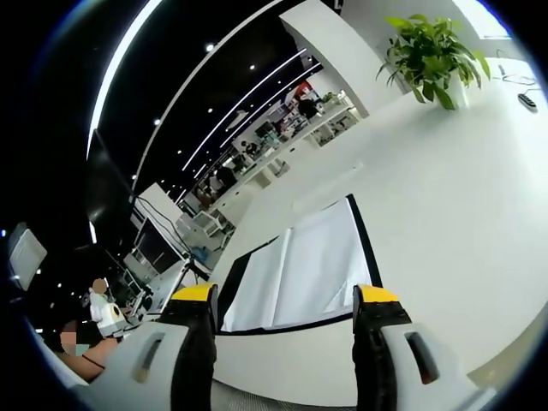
How far is the spot at (319, 194) from where the picture was taken? Reply in plain English.
About 58.9 centimeters from the camera.
Is it the spot at (276, 277) or the spot at (334, 253) that's farther from the camera? Reply in plain English.
The spot at (276, 277) sits farther back.
Please determine how far apart the spot at (273, 314) and the spot at (334, 253) are. Reply in plain English.
I'd say 16.3 centimeters.
What is the depth value of the spot at (209, 220)? Reply in plain English.
The depth is 323.8 centimeters.
